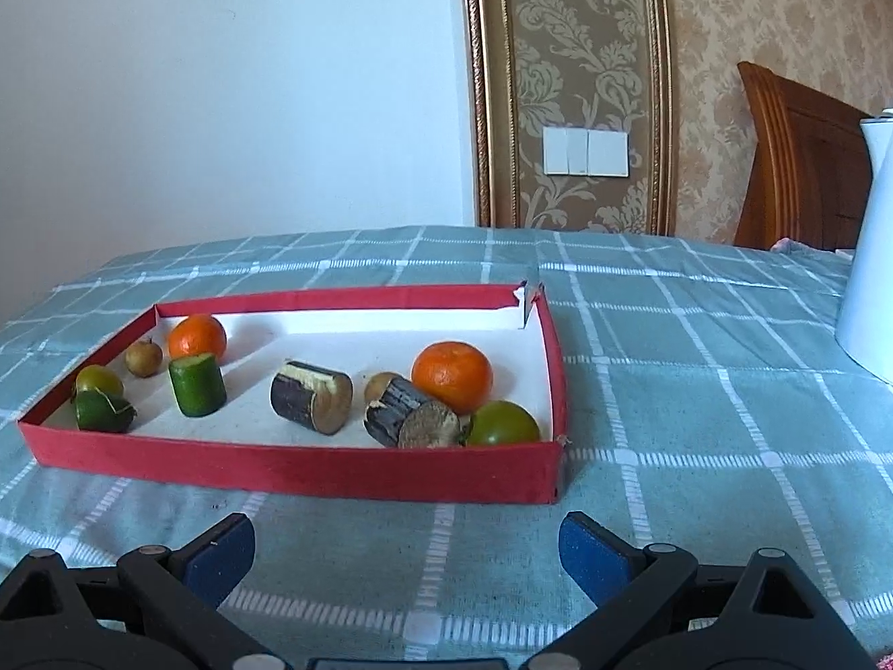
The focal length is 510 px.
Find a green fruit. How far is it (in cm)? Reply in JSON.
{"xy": [502, 423], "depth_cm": 22.2}
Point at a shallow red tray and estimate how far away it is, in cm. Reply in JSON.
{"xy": [292, 473], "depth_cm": 22.2}
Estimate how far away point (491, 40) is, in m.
0.68
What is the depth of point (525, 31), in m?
0.68
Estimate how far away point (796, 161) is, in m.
0.74
